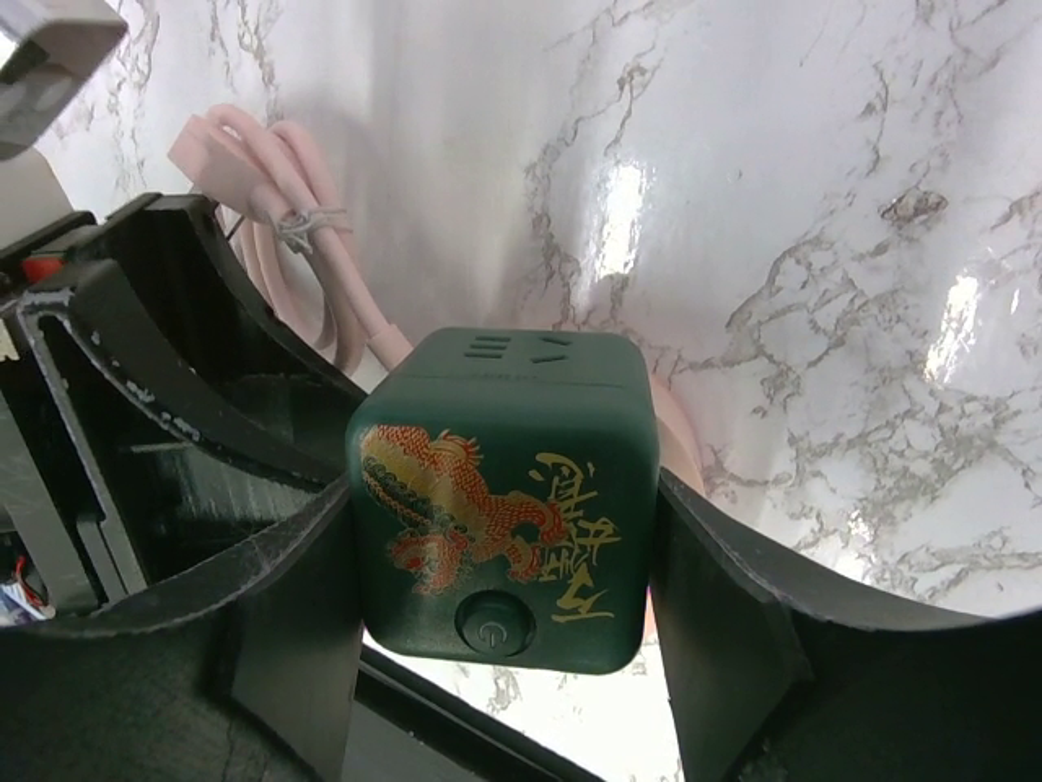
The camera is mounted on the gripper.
the dark green cube adapter range from camera - 10.8 centimetres
the dark green cube adapter width estimate - 5.4 centimetres
